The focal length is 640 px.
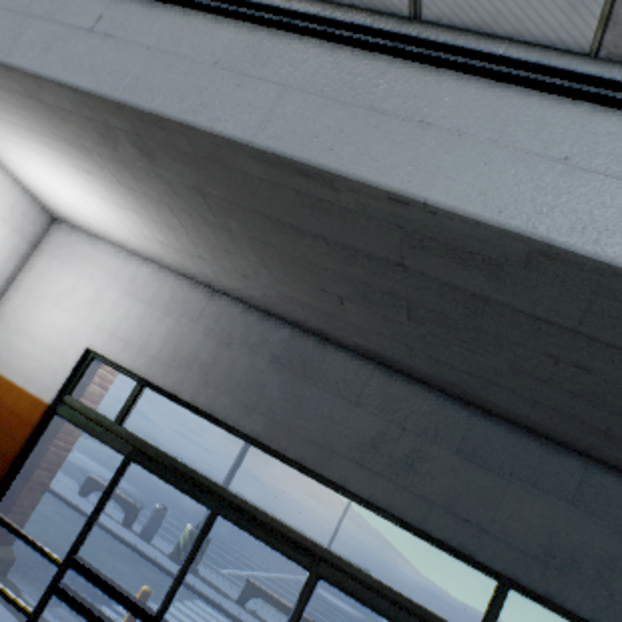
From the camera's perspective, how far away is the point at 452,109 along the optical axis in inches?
124

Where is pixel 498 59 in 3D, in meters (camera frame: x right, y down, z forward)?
(0.88, -1.22, 3.16)

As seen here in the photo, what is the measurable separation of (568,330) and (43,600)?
4.95 m

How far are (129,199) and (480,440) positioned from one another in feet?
11.4

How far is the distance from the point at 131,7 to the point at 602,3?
2.61 metres

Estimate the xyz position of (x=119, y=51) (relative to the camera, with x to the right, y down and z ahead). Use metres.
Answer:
(-1.16, -1.56, 3.69)

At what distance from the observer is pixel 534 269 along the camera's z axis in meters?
3.07

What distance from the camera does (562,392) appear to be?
4304 mm

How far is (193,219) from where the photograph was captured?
4.75 metres

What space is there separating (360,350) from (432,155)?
2888mm

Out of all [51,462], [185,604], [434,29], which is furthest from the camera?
[185,604]

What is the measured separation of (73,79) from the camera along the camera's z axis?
3667 mm

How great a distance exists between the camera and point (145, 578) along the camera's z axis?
42.7ft

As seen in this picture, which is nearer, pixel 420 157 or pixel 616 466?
pixel 420 157

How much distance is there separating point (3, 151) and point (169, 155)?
2685 millimetres

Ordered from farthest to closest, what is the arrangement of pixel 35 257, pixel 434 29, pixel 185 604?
pixel 185 604 → pixel 35 257 → pixel 434 29

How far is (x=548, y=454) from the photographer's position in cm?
538

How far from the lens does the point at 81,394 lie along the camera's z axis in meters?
8.23

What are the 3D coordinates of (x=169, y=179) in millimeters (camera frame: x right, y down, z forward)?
(-974, -898, 4240)

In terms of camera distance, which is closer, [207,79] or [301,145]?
[301,145]

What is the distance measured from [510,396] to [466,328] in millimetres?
1049

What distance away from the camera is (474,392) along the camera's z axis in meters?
5.22

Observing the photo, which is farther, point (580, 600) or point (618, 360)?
point (580, 600)
